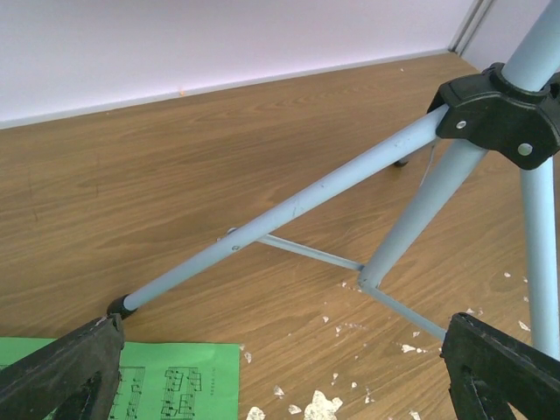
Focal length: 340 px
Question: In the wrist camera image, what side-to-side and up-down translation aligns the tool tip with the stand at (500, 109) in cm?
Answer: Right: 10.0 centimetres and up: 4.8 centimetres.

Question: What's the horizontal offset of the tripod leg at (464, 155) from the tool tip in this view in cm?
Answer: Right: 10.4 centimetres.

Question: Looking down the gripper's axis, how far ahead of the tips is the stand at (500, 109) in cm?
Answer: 8.8 centimetres.

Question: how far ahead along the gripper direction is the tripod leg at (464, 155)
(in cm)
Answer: 11.8 centimetres.

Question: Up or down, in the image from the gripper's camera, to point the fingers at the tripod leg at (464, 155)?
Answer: Up.

